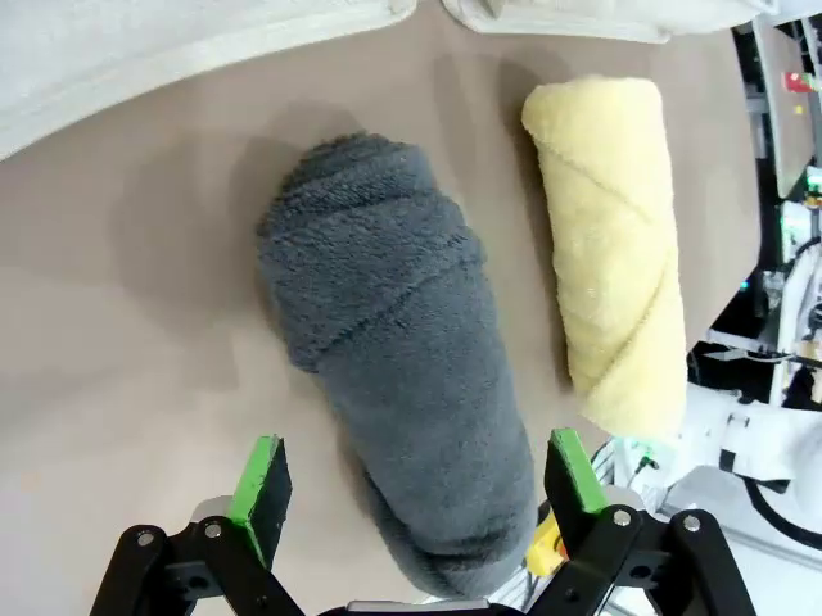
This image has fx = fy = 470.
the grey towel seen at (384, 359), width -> 6.8 centimetres
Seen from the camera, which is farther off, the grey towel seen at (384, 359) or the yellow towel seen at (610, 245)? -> The yellow towel
